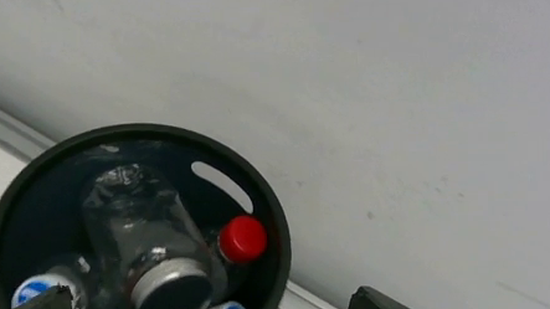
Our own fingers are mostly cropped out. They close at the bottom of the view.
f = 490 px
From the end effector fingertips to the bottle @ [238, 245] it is 20.0 centimeters.
